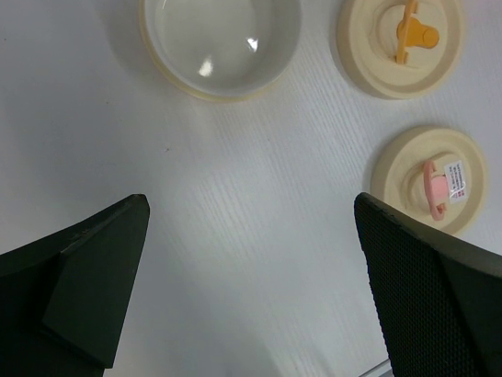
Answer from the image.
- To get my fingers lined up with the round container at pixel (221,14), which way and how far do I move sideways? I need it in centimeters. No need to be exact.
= left 2
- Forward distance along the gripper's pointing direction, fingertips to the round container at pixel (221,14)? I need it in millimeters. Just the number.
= 185
